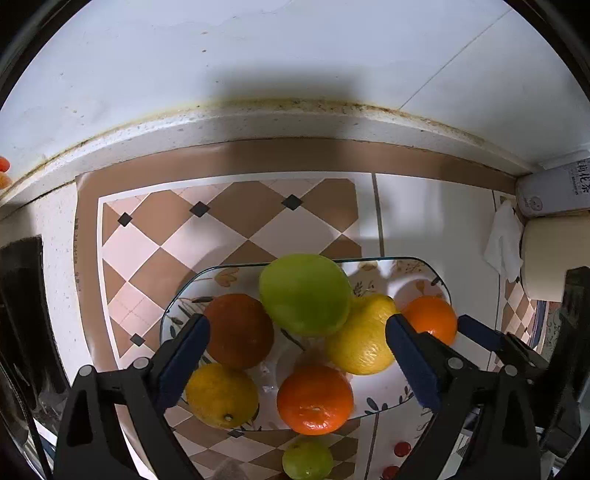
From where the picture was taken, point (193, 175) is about 19 centimeters away.
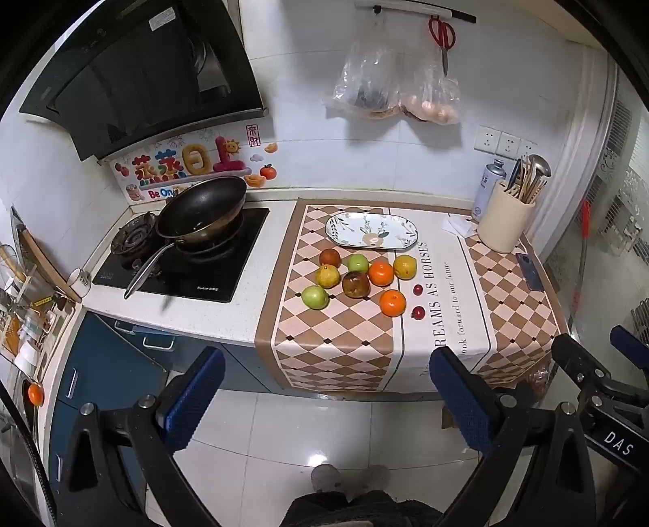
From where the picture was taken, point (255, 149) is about 76 centimeters away.
